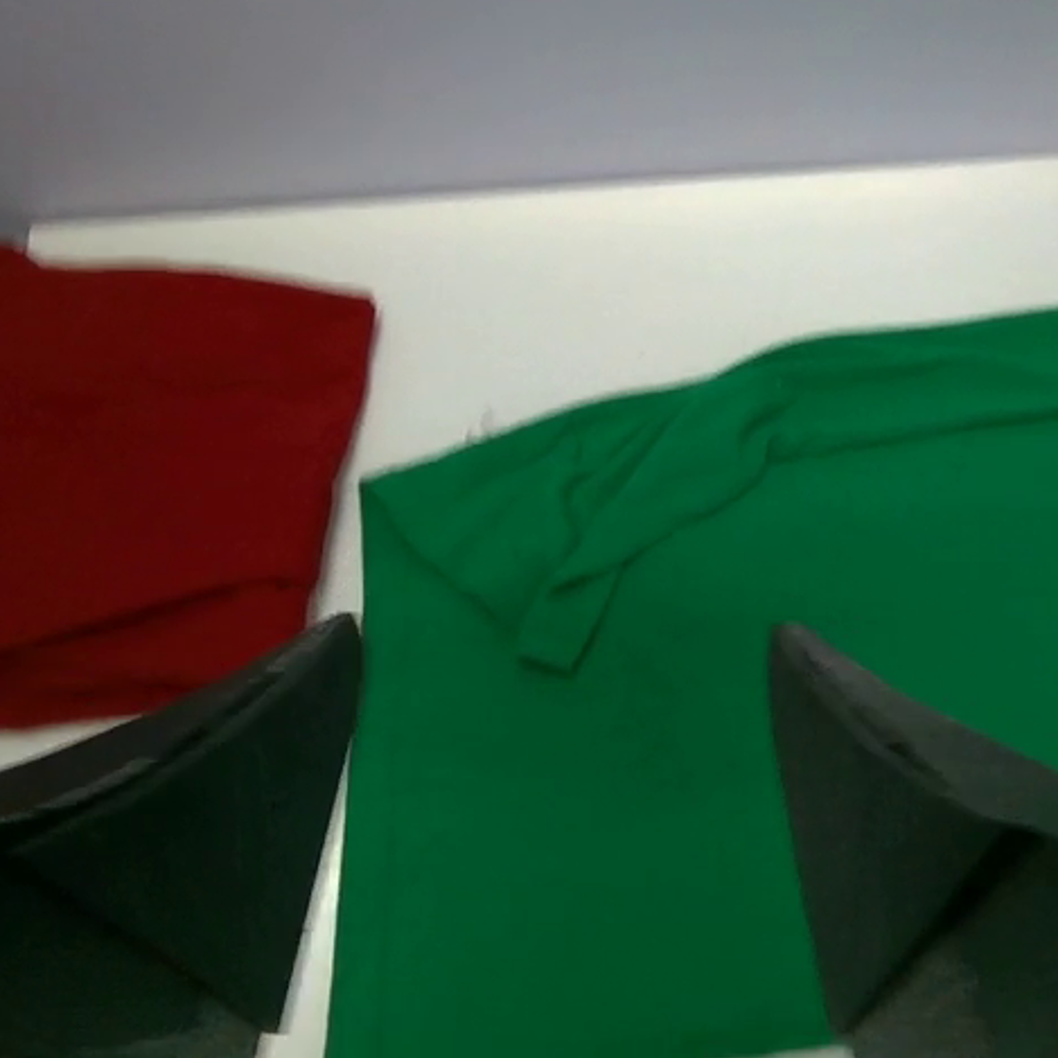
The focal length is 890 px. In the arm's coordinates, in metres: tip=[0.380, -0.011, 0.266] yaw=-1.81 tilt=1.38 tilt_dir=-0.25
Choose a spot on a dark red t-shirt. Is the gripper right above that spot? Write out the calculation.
Dark red t-shirt: pixel (127, 481)
Spot straight below the gripper: (556, 859)
Error right in the image ≈ -0.202 m
Error up in the image ≈ 0.153 m
Image right, in the arm's axes = (cos(yaw), sin(yaw)) = (cos(-1.81), sin(-1.81)) = (-0.237, -0.972)
Image up, in the arm's axes = (-sin(yaw), cos(yaw)) = (0.972, -0.237)
Move = error right · image right + error up · image up = -0.202 · (-0.237, -0.972) + 0.153 · (0.972, -0.237) = (0.197, 0.160) m
Goal = tip + move = (0.380, -0.011) + (0.197, 0.160) = (0.577, 0.149) m
Length of the move = √(0.197² + 0.160²) = 0.254 m
Lined up (within 0.02 m)? 0.254 ≥ 0.02, so no
